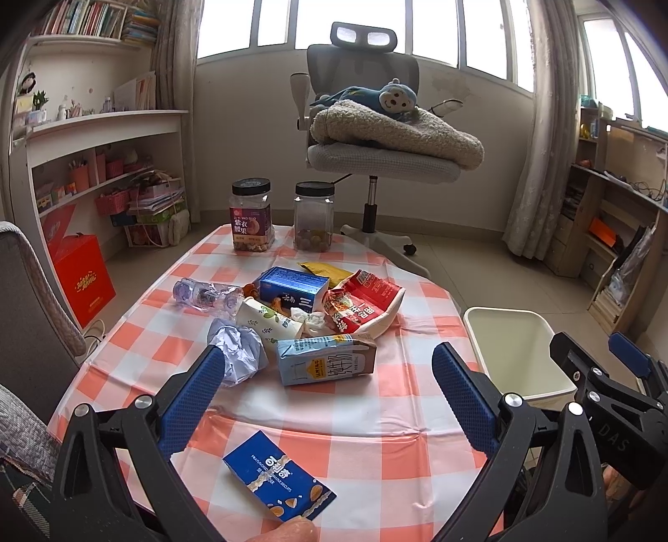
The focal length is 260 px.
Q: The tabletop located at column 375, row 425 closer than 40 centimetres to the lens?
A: yes
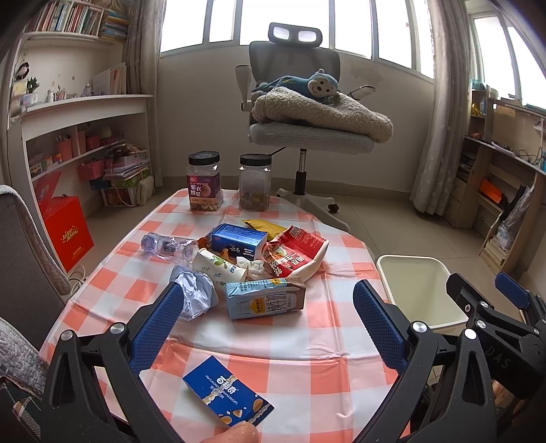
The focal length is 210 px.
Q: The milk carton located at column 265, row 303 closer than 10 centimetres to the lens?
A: no
